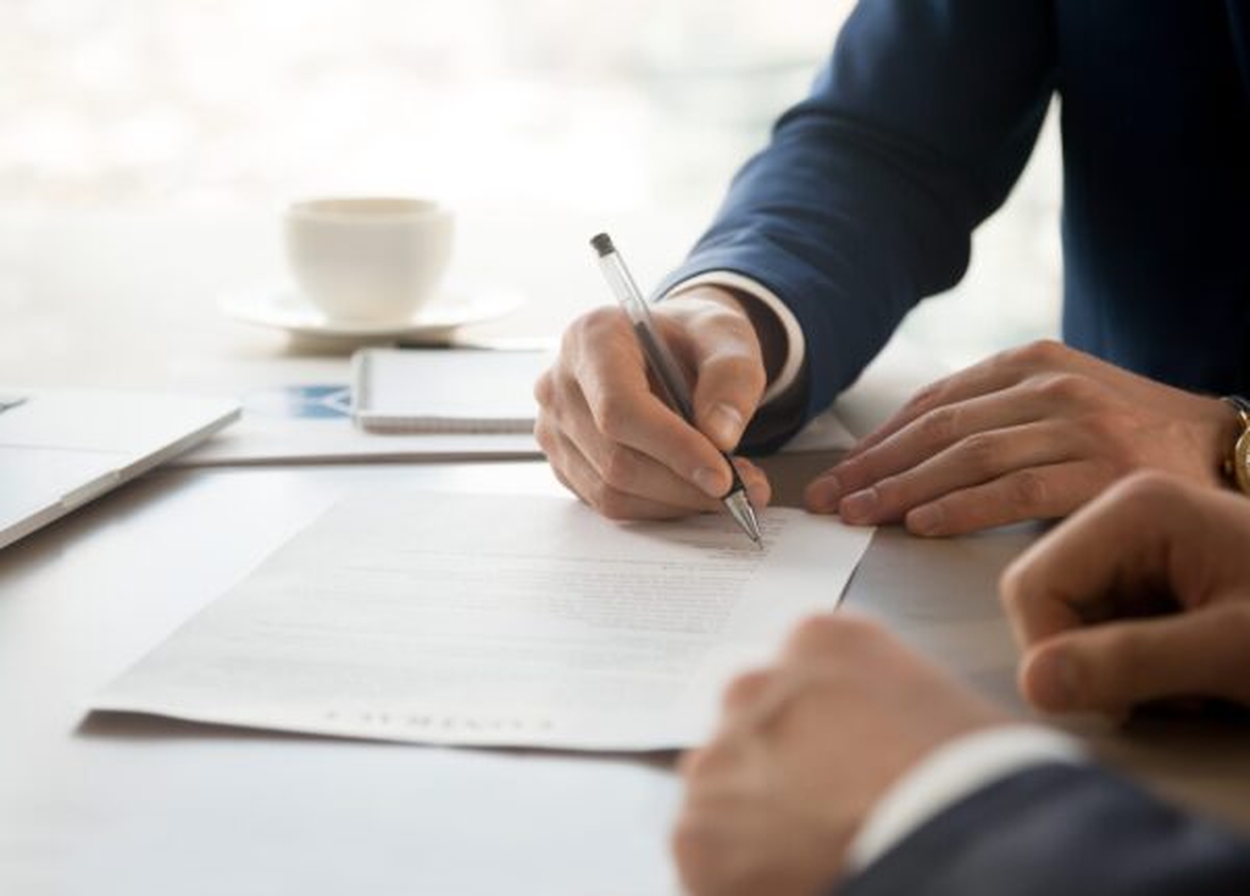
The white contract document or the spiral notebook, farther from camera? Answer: The spiral notebook is more distant.
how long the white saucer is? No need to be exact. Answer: Around 0.16 m, longest side.
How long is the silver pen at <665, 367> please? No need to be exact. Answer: Estimated 0.14 m.
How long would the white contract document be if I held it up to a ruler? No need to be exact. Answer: close to 0.26 m
